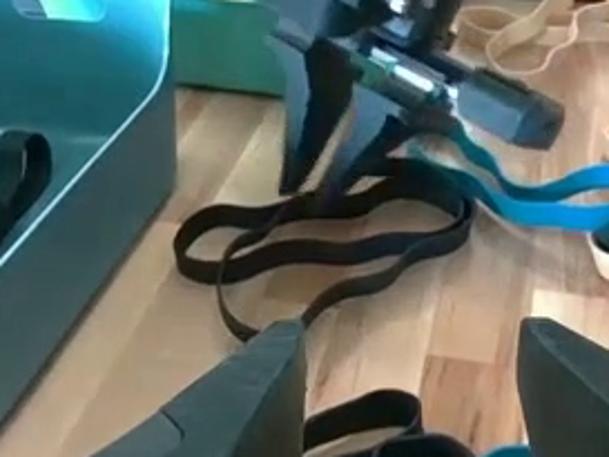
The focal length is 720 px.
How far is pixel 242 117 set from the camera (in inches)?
18.85

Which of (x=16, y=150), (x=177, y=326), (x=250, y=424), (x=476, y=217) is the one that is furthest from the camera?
(x=16, y=150)

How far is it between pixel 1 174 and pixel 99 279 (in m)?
0.098

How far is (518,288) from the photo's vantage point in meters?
0.338

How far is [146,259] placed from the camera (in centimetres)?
37.7

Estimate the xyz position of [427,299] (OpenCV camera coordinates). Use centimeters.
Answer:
(5.8, 3.4, 33.7)

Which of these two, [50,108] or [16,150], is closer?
[16,150]

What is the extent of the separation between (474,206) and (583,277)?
0.065 m

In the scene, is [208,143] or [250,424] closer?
[250,424]

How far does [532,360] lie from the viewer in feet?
0.320

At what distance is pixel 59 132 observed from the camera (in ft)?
1.509

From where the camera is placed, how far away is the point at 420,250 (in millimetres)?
349

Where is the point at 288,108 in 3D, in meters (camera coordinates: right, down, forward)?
(-0.007, -0.058, 0.348)

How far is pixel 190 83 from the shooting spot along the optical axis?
0.505 meters

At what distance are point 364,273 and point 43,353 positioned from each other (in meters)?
0.149

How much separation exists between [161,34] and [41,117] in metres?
0.118

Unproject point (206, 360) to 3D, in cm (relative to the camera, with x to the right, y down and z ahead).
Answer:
(-4.3, 5.8, 32.2)

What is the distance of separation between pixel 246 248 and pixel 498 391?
5.84 inches

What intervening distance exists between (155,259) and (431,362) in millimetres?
153

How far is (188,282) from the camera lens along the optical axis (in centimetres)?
36.1

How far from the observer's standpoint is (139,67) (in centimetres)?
41.9

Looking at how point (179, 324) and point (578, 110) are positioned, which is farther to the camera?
point (578, 110)

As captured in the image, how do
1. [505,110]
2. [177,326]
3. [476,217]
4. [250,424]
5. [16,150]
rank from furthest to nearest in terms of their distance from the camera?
[16,150], [476,217], [177,326], [505,110], [250,424]
